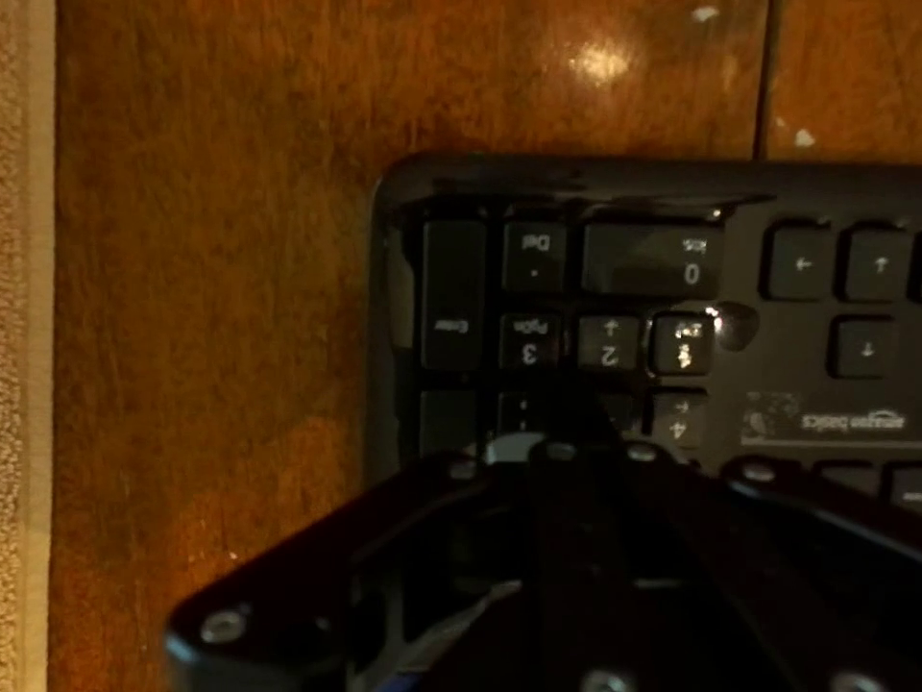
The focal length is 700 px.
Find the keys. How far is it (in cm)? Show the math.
Location: (606, 342)
Edges: (577, 341), (639, 344)
Size in pixels = √((639 - 577)² + (344 - 341)²) = 62 px
Physical size ≈ 1.5 cm
Distance from the camera = focal length × physical size / size in pixels = 700 × 1.5 / 62 = 16.9 cm
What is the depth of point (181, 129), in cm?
17.1
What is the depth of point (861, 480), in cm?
17.9
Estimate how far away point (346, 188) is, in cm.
17.6
